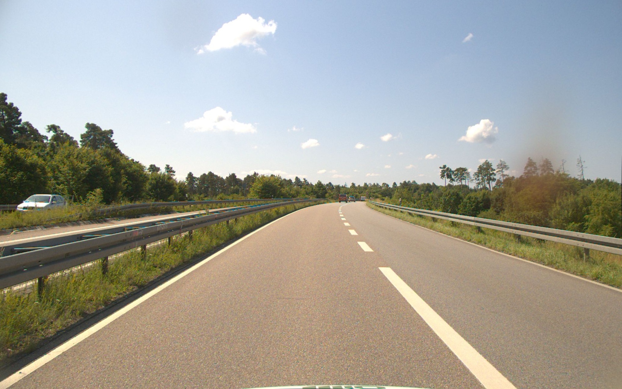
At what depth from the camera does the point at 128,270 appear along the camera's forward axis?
357 inches

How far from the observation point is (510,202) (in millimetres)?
79678

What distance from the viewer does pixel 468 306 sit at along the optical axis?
7.38 metres

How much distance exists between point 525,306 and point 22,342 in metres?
6.39

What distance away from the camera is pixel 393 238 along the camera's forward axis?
18856 millimetres

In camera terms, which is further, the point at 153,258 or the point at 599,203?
the point at 599,203

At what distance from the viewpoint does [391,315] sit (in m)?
6.72

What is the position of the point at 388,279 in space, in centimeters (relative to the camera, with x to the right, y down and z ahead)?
(133, 153, 952)

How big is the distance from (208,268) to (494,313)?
583cm

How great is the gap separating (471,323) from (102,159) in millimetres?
63548

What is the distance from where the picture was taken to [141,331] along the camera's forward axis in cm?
578

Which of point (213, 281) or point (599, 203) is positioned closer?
point (213, 281)

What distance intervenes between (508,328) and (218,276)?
5.35 m

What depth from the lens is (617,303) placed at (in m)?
7.72

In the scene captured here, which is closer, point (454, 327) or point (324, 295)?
point (454, 327)

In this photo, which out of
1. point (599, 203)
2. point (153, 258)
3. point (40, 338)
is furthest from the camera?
point (599, 203)

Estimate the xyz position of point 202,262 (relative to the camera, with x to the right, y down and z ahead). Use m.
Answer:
(-2.49, 1.48, 11.52)

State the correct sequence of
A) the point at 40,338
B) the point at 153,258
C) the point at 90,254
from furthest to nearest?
the point at 153,258, the point at 90,254, the point at 40,338

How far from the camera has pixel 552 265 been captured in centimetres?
1198

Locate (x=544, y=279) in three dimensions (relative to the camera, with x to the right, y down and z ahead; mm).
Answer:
(4324, 1595, 9926)

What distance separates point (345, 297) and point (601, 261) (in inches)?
276

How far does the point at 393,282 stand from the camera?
9278 millimetres

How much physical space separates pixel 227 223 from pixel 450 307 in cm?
1241
